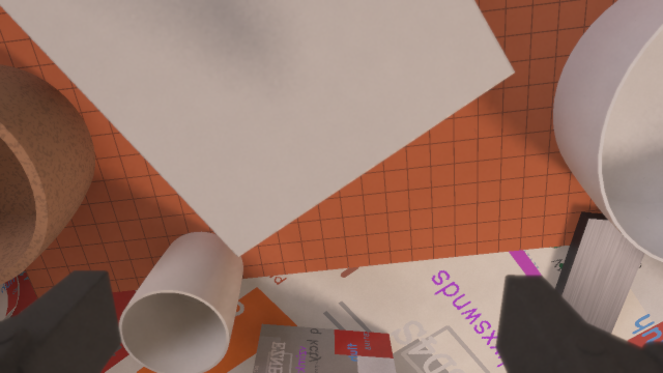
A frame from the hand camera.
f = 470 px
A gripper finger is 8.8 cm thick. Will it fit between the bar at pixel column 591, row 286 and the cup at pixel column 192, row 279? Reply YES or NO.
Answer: YES
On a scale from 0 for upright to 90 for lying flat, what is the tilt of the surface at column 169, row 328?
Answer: 3 degrees
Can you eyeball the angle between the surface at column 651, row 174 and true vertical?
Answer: 90 degrees
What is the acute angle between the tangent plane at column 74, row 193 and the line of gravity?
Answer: 5 degrees
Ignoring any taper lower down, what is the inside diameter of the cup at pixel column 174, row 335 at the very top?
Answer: 4.3 cm
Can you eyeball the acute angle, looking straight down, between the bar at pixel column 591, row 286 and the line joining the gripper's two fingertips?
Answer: 84 degrees
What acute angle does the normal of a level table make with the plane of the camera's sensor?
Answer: 67 degrees
